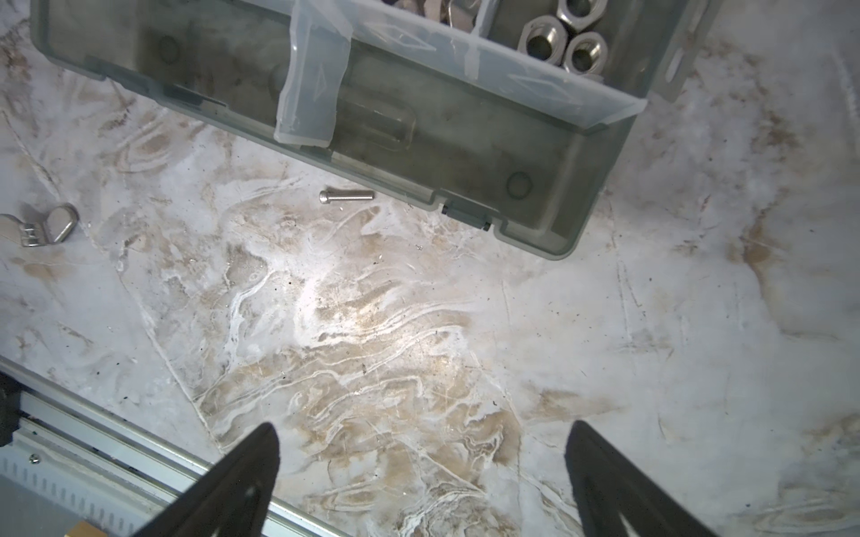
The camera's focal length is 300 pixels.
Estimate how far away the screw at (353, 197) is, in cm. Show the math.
Actual size ≈ 3.6 cm
Opposite edges: (319, 197), (374, 197)
Size in pixels = 374 − 319 = 55 px
Depth = focal length × actual size ÷ size in pixels = 300 × 3.6 ÷ 55 = 19.6 cm
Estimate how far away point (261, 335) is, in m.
0.235
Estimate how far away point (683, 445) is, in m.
0.208
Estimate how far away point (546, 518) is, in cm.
23.5
